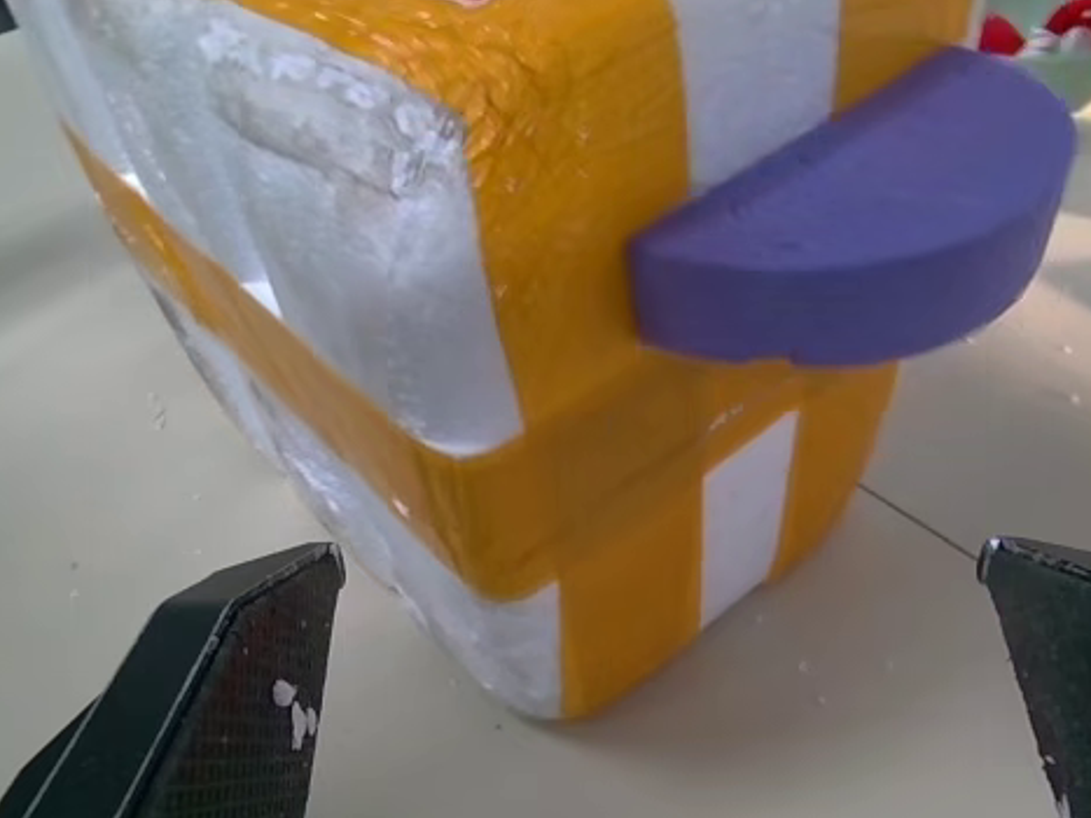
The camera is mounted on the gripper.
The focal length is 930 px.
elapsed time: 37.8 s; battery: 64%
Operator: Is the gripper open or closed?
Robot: open
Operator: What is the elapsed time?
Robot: 37.8 s
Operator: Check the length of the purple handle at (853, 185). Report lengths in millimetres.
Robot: Around 85 mm.
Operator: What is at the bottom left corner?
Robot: a black gripper finger
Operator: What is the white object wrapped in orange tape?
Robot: a foam box
